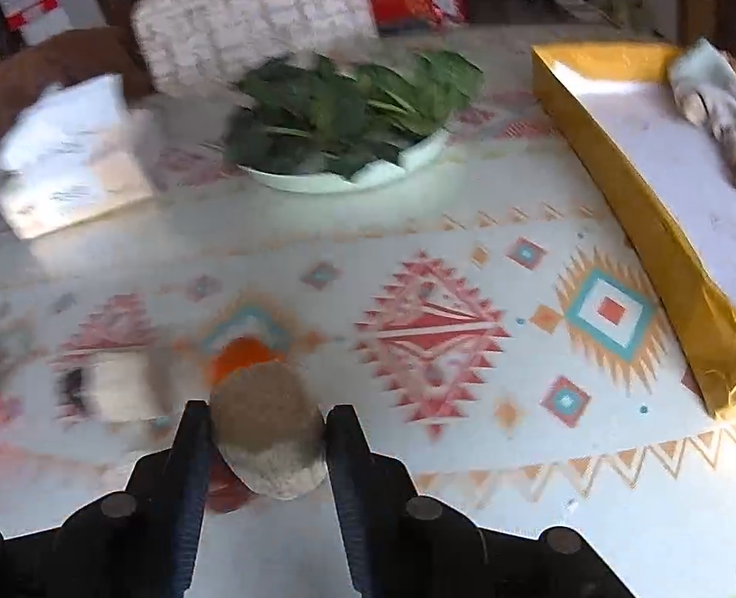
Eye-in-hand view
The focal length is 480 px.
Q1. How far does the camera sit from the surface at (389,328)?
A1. About 22.6 cm from the camera.

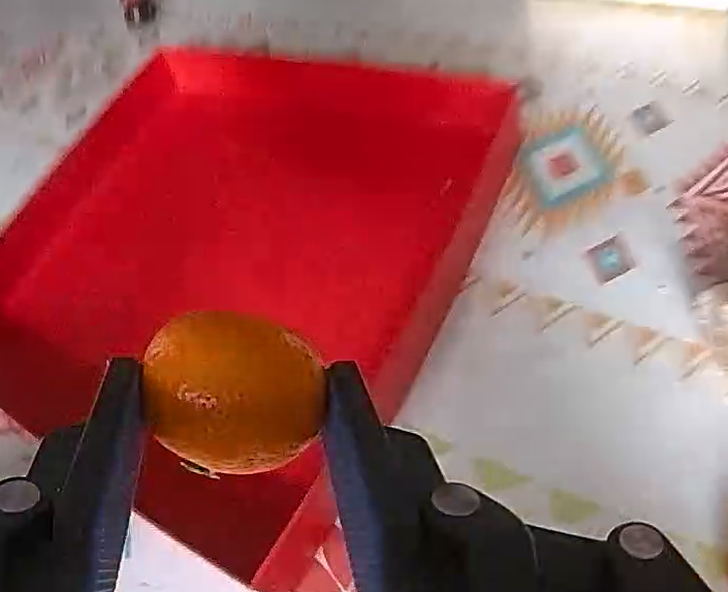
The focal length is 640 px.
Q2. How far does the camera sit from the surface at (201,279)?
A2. About 29.5 cm from the camera.

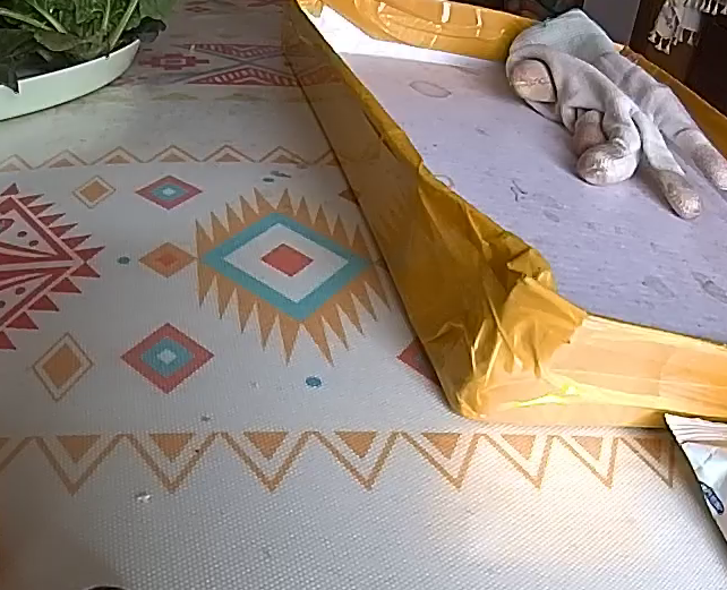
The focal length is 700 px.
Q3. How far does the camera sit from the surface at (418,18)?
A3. About 40.7 cm from the camera.

